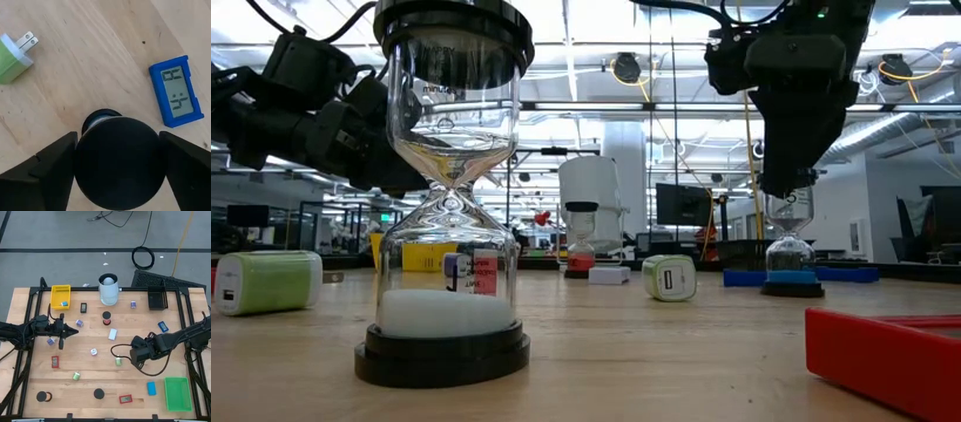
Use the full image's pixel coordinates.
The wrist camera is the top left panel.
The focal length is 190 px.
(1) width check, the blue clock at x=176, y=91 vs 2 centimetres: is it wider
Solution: Yes.
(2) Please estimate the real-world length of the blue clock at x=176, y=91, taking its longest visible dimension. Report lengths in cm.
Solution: 6.2 centimetres.
